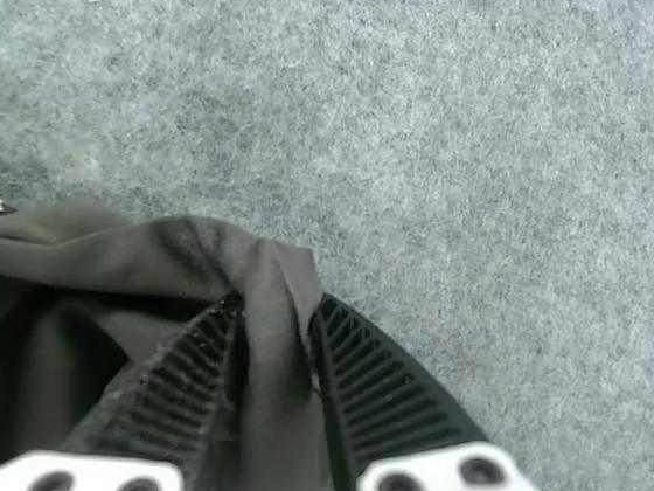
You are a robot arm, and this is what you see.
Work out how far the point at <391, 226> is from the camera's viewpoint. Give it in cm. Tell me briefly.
Maybe 19.5 cm.
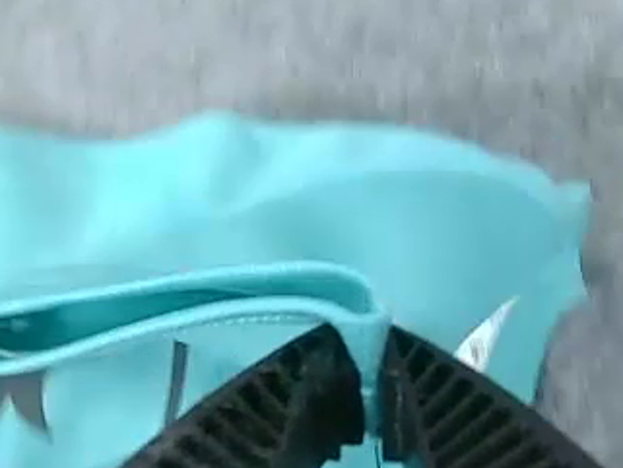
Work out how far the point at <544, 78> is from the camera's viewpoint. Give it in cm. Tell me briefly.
Maybe 25.7 cm.
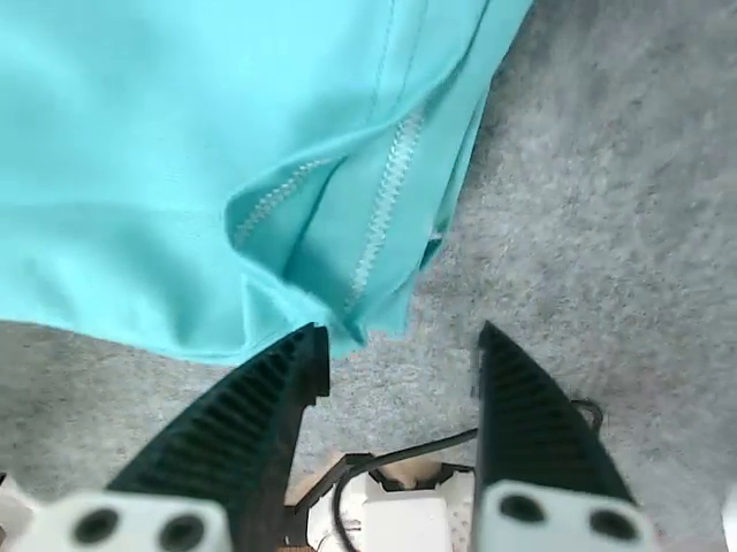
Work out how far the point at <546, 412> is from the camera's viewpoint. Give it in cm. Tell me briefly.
Maybe 9.7 cm.
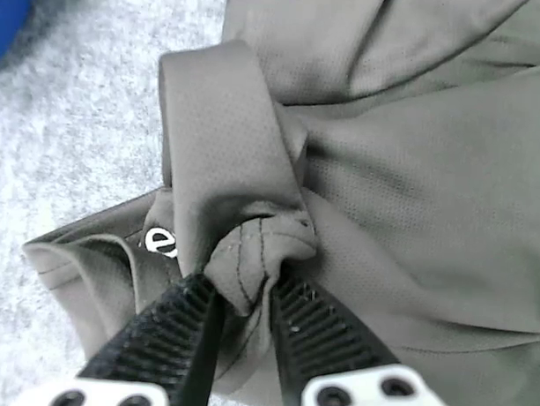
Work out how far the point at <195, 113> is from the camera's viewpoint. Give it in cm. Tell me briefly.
Maybe 13.0 cm.
